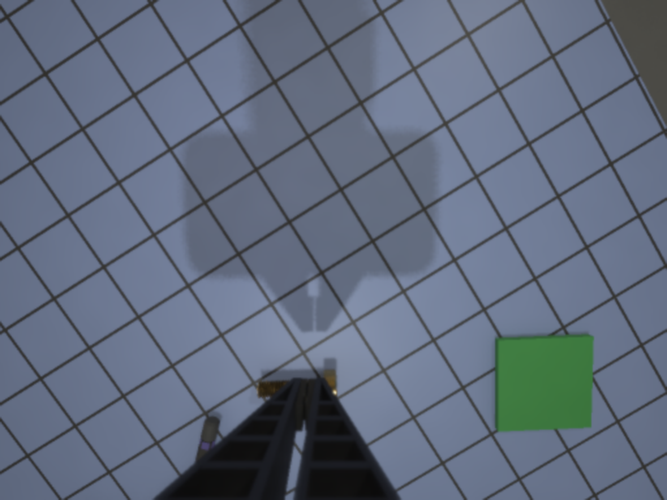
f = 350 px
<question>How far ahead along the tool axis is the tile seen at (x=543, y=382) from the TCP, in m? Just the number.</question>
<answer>0.038</answer>
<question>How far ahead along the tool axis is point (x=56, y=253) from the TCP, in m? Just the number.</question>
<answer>0.034</answer>
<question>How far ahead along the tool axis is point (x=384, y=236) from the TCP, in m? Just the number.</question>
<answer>0.036</answer>
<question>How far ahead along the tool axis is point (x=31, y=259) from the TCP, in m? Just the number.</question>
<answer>0.034</answer>
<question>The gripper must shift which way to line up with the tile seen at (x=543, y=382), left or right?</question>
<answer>right</answer>
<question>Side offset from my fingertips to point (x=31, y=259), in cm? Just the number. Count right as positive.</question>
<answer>-13.4</answer>
